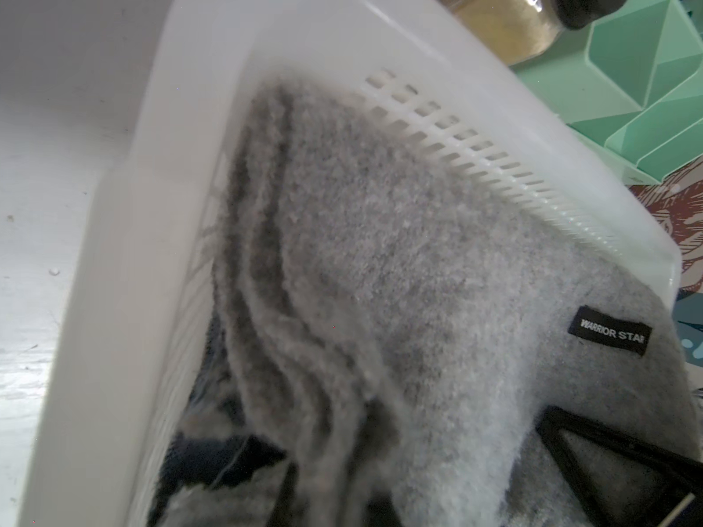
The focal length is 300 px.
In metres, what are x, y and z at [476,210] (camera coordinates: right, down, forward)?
(0.051, -0.021, 0.124)

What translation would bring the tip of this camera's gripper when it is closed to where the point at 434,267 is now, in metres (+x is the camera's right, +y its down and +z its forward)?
(0.037, -0.047, 0.019)

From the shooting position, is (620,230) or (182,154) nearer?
(182,154)

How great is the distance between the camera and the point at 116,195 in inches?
1.98

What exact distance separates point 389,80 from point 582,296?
7.10 inches

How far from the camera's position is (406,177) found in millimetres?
104

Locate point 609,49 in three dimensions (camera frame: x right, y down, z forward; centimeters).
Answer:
(16.3, -12.7, 19.4)

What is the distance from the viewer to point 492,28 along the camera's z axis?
13.4 centimetres

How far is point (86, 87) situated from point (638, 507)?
32.6 centimetres

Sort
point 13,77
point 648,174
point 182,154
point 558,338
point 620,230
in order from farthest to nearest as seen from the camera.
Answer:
point 648,174, point 558,338, point 620,230, point 13,77, point 182,154

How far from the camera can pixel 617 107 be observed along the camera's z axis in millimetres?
185

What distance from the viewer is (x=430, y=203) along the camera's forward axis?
111mm

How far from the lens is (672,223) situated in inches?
16.63

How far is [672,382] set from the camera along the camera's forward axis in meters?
0.190

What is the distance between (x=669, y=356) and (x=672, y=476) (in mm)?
65

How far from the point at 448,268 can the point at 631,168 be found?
12.83 inches

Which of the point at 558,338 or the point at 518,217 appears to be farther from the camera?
the point at 558,338

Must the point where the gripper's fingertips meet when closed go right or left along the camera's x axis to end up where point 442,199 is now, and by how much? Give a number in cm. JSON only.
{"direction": "right", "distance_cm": 4.0}

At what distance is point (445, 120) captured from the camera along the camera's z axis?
0.097 m

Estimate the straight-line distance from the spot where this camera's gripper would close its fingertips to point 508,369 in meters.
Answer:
0.110

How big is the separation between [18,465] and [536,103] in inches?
10.08

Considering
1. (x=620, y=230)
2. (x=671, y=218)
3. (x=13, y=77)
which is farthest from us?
(x=671, y=218)

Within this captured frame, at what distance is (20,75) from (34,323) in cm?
9.4

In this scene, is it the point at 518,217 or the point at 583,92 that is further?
the point at 583,92

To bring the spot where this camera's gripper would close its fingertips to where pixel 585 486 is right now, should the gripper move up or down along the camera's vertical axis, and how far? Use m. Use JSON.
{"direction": "down", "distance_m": 0.071}

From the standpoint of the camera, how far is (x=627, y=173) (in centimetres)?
33.0

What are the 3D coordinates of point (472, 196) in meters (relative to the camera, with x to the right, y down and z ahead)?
(0.049, -0.026, 0.122)
